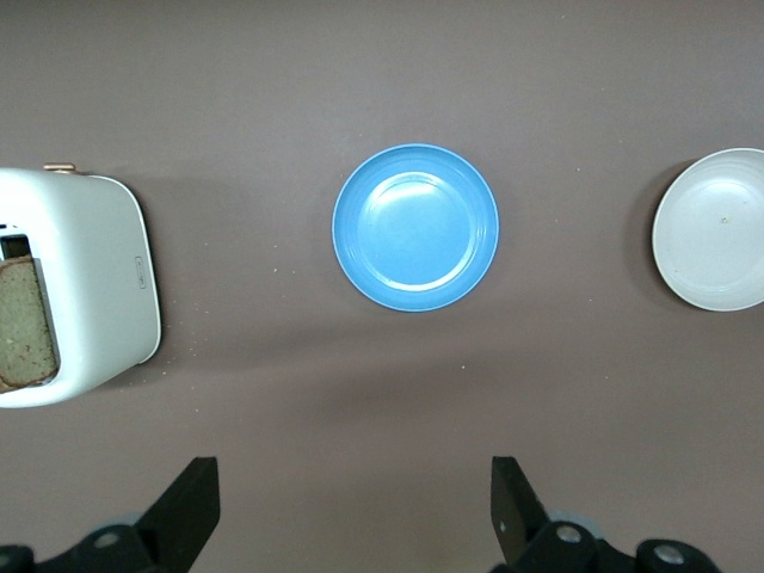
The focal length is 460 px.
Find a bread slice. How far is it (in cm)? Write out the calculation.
Pixel: (28, 357)
Edges: (29, 256), (29, 384)
Span in the image = 384 - 256 = 128 px
Actual span ~ 11.4 cm
Depth = focal length * actual span / span in the image = 460 * 11.4 / 128 = 41.0 cm
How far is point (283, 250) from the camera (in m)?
0.575
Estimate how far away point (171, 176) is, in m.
0.558
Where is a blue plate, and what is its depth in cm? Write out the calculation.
Pixel: (414, 226)
Edges: (333, 228), (498, 228)
Span in the image = 498 - 333 = 165 px
Actual span ~ 19.8 cm
Depth = focal length * actual span / span in the image = 460 * 19.8 / 165 = 55.2 cm
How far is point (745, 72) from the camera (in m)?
0.552
